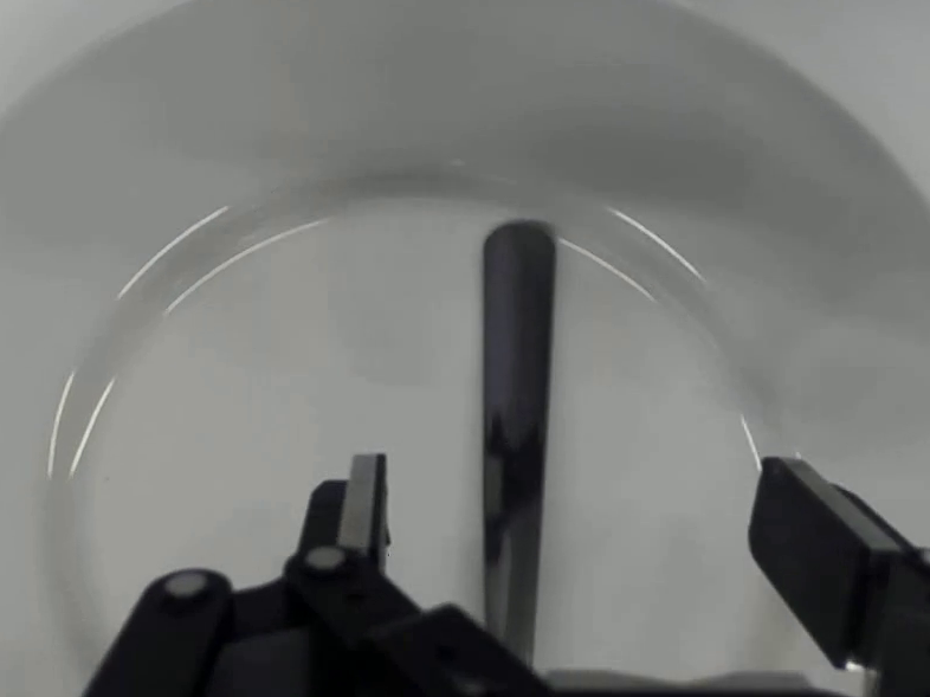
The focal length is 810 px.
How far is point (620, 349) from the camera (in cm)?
18.8
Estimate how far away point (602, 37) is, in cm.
17.0
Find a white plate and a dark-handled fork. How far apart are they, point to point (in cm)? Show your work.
White plate: at (10, 360), depth ≈ 19.0 cm
Dark-handled fork: at (521, 348), depth ≈ 18.8 cm
Difference in the image plane ≈ 12.0 cm
Depth difference = 19.0 - 18.8 = 0.2 cm
Total distance = √(difference in the image plane² + depth difference²) = √(12.0² + 0.2²) = 12.0 cm
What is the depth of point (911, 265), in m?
0.176
